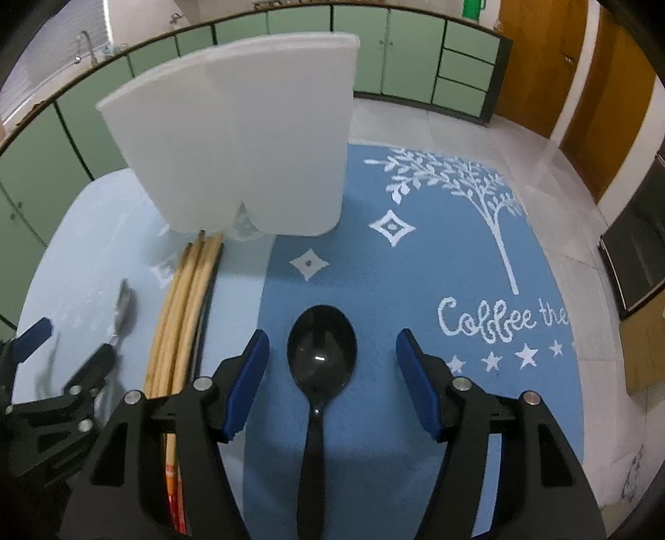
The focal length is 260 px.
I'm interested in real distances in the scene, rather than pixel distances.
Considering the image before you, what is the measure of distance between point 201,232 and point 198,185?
0.037 m

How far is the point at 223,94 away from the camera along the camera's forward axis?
84 mm

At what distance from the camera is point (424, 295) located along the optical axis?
5.81 inches

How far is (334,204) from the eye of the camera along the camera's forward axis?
154 millimetres

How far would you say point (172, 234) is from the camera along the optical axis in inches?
6.88

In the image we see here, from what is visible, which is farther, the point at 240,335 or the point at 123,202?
the point at 123,202

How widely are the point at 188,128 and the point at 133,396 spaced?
123 mm

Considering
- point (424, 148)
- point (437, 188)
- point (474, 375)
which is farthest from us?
point (424, 148)

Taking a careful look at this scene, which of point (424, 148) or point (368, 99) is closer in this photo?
point (424, 148)

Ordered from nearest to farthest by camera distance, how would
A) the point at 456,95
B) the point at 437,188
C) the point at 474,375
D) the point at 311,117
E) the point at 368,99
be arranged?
the point at 311,117, the point at 474,375, the point at 437,188, the point at 456,95, the point at 368,99

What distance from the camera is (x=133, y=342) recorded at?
12.7 centimetres

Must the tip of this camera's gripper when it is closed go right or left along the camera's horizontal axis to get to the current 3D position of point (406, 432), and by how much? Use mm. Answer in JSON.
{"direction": "right", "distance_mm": 36}

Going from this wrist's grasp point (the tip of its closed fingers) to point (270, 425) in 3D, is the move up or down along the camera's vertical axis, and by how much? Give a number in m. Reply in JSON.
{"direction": "down", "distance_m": 0.041}

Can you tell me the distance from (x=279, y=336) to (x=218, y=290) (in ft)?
0.168

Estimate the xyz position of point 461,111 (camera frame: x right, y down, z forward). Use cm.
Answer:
(92.8, -115.5, 139.8)

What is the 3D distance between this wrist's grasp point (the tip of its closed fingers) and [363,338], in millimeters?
16

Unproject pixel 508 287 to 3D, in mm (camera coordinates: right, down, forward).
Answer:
(124, 11, 149)

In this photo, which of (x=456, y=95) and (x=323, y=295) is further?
(x=456, y=95)

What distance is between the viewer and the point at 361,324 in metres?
0.139

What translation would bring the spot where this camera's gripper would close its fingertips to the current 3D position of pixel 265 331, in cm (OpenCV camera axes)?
(-3.9, -0.3, 0.7)

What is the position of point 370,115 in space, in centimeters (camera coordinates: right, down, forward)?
(23.6, -97.3, 136.2)

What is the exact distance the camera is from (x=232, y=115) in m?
0.096

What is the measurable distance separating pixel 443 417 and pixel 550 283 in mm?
171

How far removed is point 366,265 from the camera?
0.159m

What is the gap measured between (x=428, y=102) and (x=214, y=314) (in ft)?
6.339

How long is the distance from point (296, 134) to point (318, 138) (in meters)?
0.011

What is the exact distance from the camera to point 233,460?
3.80 inches
